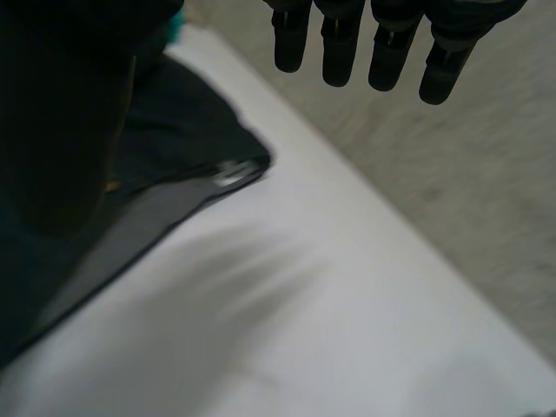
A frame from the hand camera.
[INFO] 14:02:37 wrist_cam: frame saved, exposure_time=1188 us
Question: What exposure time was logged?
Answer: The logged exposure time was 1188 us.

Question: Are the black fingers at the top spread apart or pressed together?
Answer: Spread apart.

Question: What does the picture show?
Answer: A blurry close view of a white surface with a dark, fabric-like item on the left, a mottled grey-beige area beyond it, and black robotic fingers at the top.

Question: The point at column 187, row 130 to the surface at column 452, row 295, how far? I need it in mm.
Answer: Around 458 millimetres

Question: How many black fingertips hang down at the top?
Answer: There are four black fingertips.

